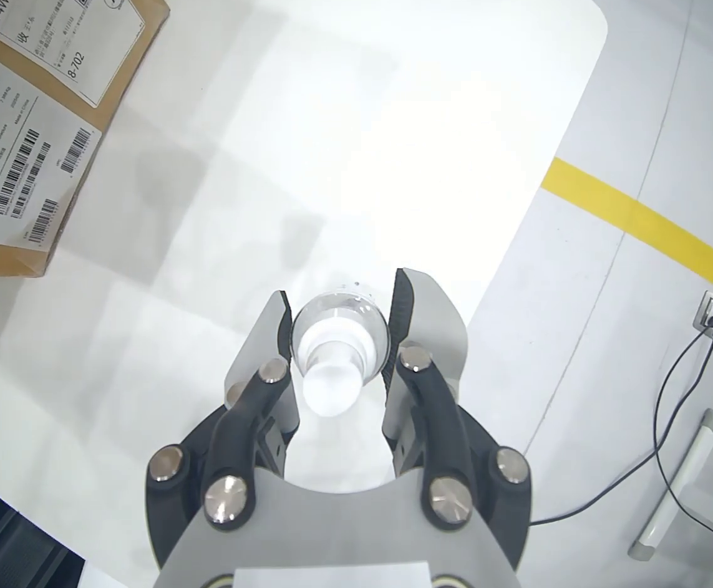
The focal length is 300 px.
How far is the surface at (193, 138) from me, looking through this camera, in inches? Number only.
8.5
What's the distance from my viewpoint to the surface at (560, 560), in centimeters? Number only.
80.1
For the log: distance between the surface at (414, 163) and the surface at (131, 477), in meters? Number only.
0.314
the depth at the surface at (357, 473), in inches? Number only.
8.6
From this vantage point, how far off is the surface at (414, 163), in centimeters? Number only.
21.4
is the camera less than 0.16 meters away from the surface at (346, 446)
No.
